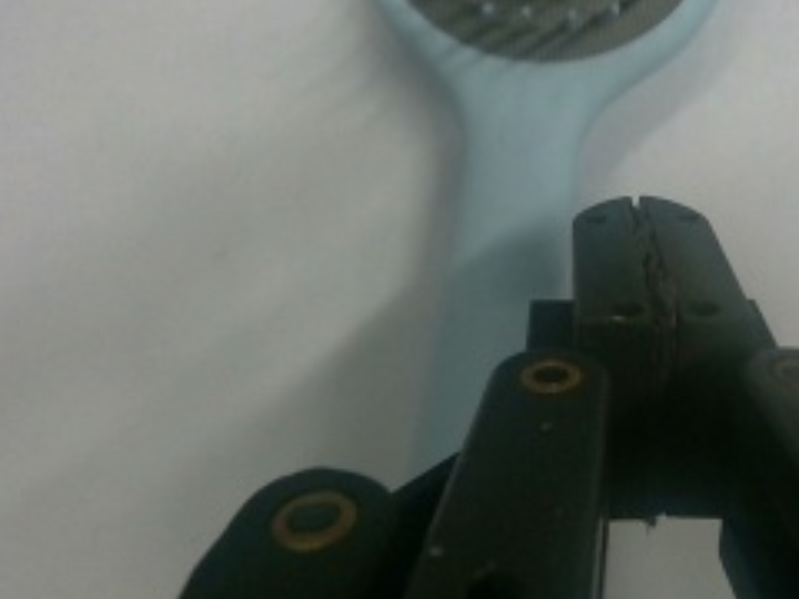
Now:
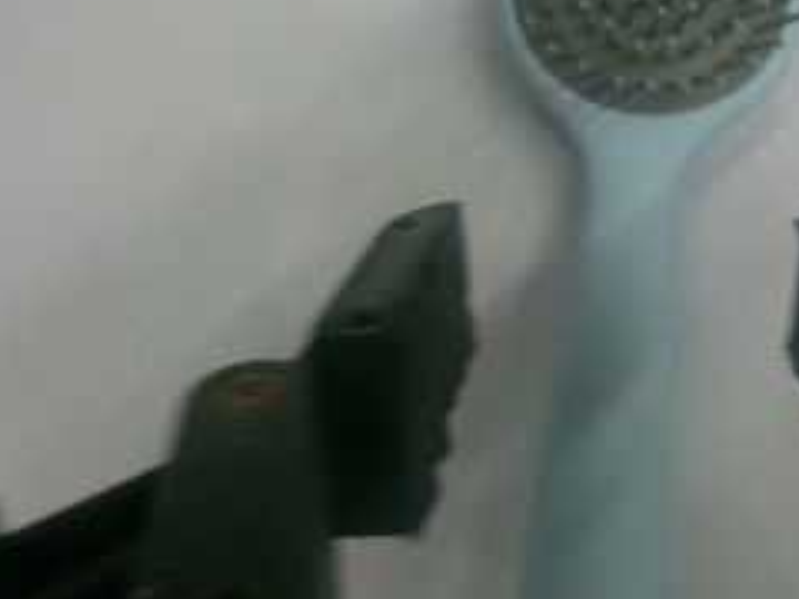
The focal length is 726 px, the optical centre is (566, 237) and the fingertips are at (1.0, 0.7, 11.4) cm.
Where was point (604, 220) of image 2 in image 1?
[485, 192]
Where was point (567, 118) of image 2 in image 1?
[442, 68]
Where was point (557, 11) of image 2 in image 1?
out of view
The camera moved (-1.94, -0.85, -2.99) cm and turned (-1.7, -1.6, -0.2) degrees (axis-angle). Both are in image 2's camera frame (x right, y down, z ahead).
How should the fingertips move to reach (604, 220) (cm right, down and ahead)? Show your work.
In image 1: (485, 192)
Lens distortion: small
Corrected for the turn = (485, 192) rotated by (1.7, 1.6, 0.2) degrees = (506, 170)
Disparity in x = 506 - 604 = -98 px
Pixels from centre = 506 - 566 = -60 px
Depth = (focal length * move right - pixels from centre * move ahead) / disparity = (726 * (-1.94) - (-60) * (-2.99)) / (-98) = (-1408.44 - 179.4) / (-98) = -1587.84 / (-98) = 16.2 cm
Right of the camera = (x - centre x) * depth / focal length = (604 - 566) * 16.2 / 726 = 0.8 cm
Down from the camera = (y - centre y) * depth / focal length = (220 - 237) * 16.2 / 726 = -0.4 cm
Offset = (right, down, depth) - fingertips = (0.8, -0.4, 16.2) - (1.0, 0.7, 11.4) = (-0.2, -1.1, 4.8) cm
Between the fingers? no
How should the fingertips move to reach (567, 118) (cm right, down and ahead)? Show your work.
In image 1: (442, 68)
Lens distortion: small
Corrected for the turn = (442, 68) rotated by (1.7, 1.6, 0.2) degrees = (463, 46)
Disparity in x = 463 - 567 = -104 px
Pixels from centre = 463 - 566 = -103 px
Depth = (focal length * move right - pixels from centre * move ahead) / disparity = (726 * (-1.94) - (-103) * (-2.99)) / (-104) = (-1408.44 - 307.97) / (-104) = -1716.41 / (-104) = 16.5 cm
Right of the camera = (x - centre x) * depth / focal length = (567 - 566) * 16.5 / 726 = 0.0 cm
Down from the camera = (y - centre y) * depth / focal length = (118 - 237) * 16.5 / 726 = -2.7 cm
Offset = (right, down, depth) - fingertips = (0.0, -2.7, 16.5) - (1.0, 0.7, 11.4) = (-1.0, -3.4, 5.1) cm
Between the fingers? no
